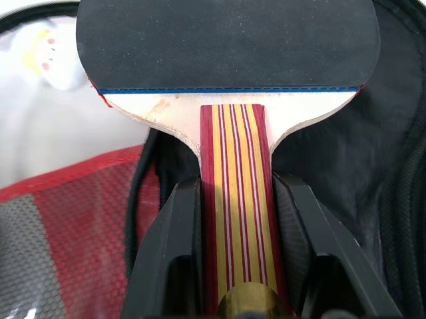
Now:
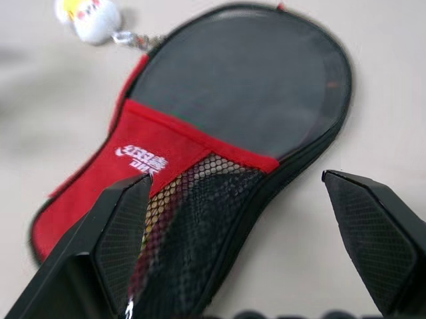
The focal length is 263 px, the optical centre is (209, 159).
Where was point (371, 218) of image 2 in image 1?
on the gripper
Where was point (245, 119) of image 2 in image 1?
hidden
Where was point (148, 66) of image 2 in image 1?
hidden
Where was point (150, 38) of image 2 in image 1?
hidden
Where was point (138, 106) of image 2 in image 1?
hidden
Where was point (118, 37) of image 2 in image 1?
hidden
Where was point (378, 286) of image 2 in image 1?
on the gripper
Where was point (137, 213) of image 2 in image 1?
on the gripper
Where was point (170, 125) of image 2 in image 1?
hidden
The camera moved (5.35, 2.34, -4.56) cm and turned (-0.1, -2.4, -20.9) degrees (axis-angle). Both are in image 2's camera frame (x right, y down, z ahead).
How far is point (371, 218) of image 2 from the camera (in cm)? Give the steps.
Match in image 1: it moves with the camera, so can't triangulate
Depth by eye ~ 7.3 cm
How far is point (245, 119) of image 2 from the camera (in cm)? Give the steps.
Match in image 1: hidden, so can't triangulate
Depth by eye ~ 20.4 cm
